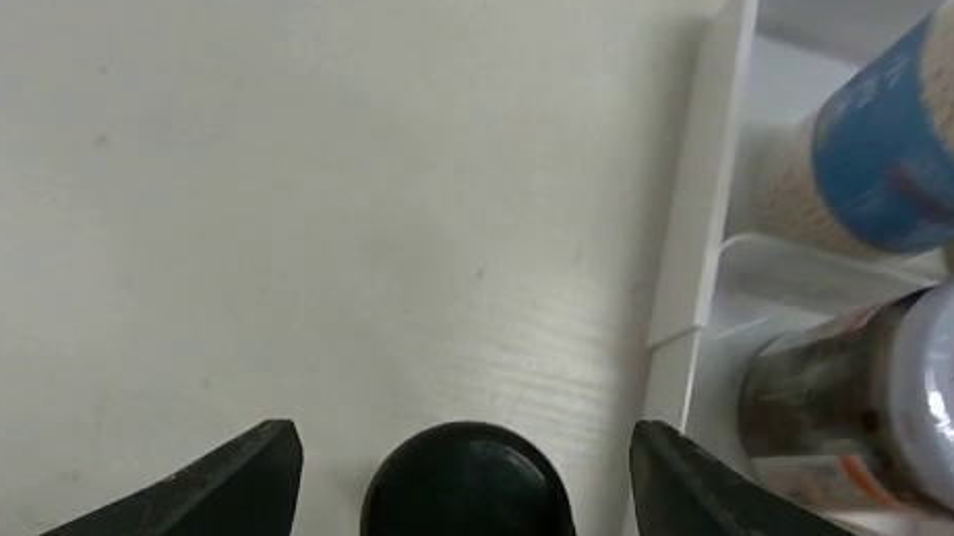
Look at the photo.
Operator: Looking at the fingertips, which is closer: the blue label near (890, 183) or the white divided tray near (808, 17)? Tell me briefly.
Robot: The blue label sits closer.
